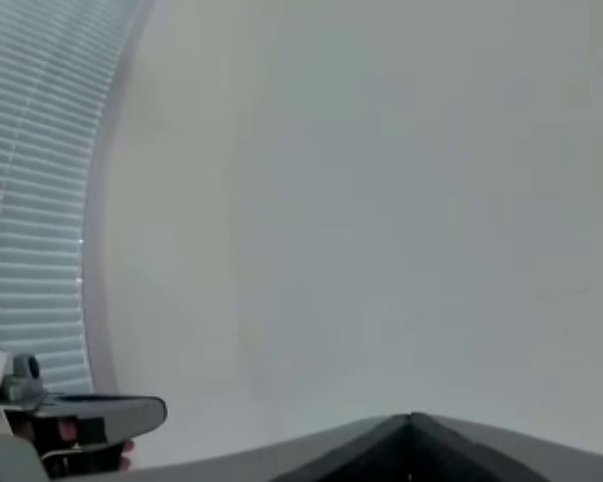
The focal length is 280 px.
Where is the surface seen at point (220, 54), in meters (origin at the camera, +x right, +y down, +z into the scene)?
(-0.268, -0.539, 0.812)

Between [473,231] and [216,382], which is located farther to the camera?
[216,382]

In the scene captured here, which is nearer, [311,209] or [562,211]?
[562,211]

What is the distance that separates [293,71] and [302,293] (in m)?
0.509

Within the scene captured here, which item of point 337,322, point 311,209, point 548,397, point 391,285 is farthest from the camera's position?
point 311,209

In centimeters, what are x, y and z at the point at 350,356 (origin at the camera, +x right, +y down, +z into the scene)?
(7.6, 19.6, 45.4)

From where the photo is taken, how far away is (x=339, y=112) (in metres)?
0.538

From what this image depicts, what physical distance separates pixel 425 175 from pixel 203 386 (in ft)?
1.853

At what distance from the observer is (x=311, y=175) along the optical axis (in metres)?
0.558

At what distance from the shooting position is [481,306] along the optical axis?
0.325 m

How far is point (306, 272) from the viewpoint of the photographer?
0.537 m

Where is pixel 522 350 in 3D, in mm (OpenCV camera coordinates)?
(286, 147, 276)

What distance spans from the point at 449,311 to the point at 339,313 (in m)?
0.193

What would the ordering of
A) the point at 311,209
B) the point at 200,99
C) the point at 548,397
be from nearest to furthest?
the point at 548,397 → the point at 311,209 → the point at 200,99

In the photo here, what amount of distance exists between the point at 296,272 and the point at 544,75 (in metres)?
0.550

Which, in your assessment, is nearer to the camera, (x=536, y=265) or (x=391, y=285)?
(x=536, y=265)

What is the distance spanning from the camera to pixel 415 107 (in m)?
0.435

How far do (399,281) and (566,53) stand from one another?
474 millimetres

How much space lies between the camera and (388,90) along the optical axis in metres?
0.477

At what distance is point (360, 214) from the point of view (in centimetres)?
47.5

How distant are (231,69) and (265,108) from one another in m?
0.277

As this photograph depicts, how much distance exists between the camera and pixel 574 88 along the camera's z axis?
26.7 centimetres

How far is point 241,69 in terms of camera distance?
0.807 m
